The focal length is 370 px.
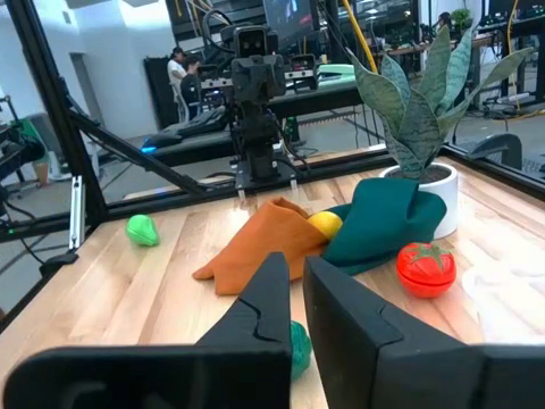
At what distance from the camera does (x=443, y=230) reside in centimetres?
47.6

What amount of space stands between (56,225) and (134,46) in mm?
4118

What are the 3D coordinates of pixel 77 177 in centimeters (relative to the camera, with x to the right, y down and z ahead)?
(-39.1, -5.4, 72.3)

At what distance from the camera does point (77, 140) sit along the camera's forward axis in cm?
70.4

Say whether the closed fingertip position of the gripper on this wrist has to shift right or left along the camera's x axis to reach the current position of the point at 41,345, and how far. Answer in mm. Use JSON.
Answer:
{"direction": "left", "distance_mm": 271}

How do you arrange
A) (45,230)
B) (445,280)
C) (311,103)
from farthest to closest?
1. (311,103)
2. (45,230)
3. (445,280)

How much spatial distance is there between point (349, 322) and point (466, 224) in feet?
1.629

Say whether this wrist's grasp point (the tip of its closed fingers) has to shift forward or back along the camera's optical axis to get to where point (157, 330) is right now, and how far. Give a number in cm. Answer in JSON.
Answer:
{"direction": "forward", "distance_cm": 29.1}

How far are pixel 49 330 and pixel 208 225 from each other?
0.296 metres

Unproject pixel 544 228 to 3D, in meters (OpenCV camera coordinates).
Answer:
(0.328, 0.030, 0.457)

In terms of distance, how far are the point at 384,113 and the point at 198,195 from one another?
45.5 cm

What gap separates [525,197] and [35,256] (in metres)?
0.828

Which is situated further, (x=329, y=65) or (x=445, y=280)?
(x=329, y=65)

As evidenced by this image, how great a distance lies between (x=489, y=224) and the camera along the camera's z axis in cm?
49.0

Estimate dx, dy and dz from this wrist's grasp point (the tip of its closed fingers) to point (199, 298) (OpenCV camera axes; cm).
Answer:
(-9.5, 9.4, 33.5)

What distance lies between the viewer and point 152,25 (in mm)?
4182

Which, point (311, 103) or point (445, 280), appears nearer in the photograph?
point (445, 280)

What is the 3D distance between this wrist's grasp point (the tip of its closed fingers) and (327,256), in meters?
0.332

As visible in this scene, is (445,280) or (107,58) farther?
(107,58)

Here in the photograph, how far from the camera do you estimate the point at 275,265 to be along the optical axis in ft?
0.325

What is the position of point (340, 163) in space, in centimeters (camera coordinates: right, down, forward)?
(14.8, -9.1, 82.5)

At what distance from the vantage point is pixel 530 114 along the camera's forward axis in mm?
3885

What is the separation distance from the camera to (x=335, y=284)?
0.086 meters

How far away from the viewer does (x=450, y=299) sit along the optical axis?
1.202 ft

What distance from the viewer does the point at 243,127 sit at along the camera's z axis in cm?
71.1

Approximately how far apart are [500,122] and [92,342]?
14.081 feet

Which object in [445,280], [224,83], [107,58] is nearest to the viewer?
[445,280]
